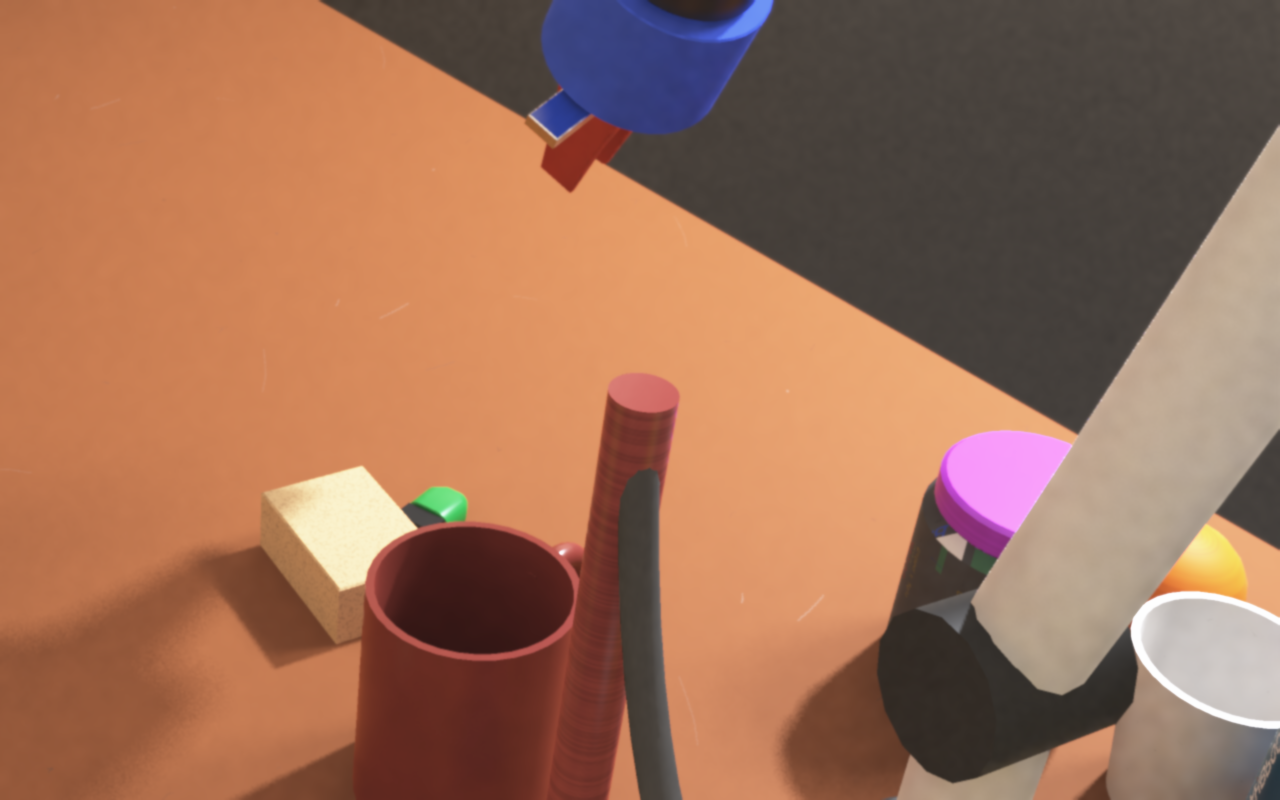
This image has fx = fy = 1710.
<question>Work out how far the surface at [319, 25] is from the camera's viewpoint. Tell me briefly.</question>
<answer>Estimated at 125.0cm.</answer>
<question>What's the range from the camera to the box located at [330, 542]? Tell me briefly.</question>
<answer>70.2cm, roughly.</answer>
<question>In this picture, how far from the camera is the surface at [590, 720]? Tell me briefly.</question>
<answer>I'd estimate 46.9cm.</answer>
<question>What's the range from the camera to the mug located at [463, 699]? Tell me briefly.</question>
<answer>56.8cm or so.</answer>
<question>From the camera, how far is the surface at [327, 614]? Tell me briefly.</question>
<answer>I'd estimate 69.3cm.</answer>
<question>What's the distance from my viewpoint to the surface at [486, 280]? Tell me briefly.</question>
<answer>I'd estimate 96.4cm.</answer>
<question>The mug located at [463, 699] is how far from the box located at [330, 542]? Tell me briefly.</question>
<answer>Around 15.6cm, point to point.</answer>
